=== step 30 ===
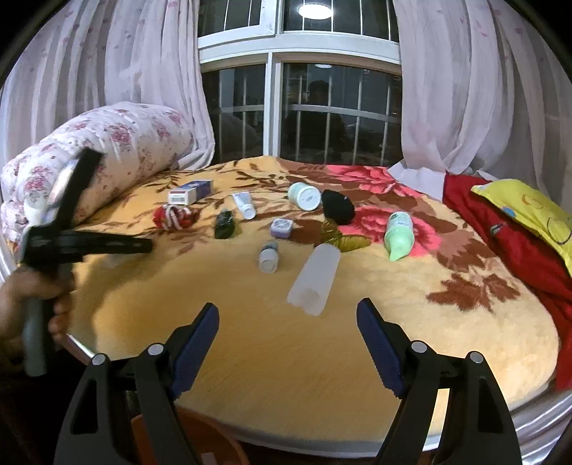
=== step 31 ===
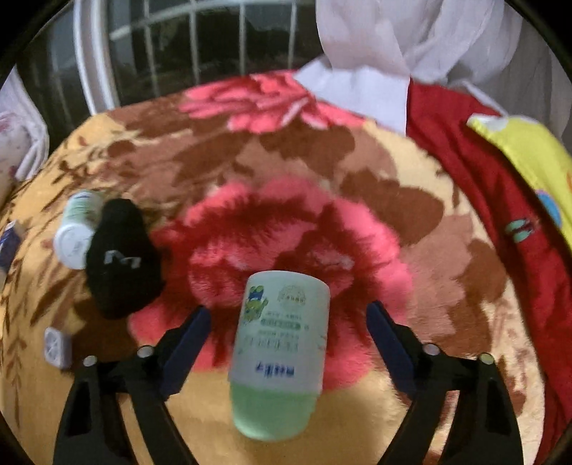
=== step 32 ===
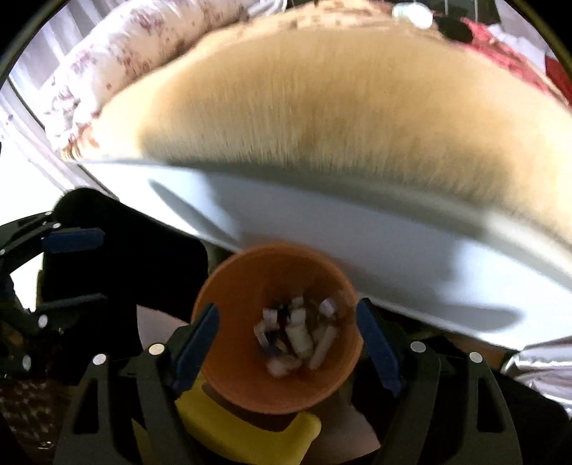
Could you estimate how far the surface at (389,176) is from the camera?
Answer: 9.1 cm.
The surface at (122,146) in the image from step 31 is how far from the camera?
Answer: 23.0 cm.
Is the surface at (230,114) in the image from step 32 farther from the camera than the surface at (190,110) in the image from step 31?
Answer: No.
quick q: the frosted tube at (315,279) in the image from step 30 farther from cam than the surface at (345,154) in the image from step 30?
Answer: No.
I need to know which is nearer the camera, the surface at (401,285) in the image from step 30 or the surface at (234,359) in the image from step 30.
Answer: The surface at (234,359) in the image from step 30.
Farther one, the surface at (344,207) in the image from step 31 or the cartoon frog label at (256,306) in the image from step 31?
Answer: The surface at (344,207) in the image from step 31.
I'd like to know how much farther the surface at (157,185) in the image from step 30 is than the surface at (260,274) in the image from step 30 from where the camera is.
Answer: 29.0 cm.
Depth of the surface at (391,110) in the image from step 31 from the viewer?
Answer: 24.2 cm.
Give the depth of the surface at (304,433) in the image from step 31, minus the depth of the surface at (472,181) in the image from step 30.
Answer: -33.8 cm.
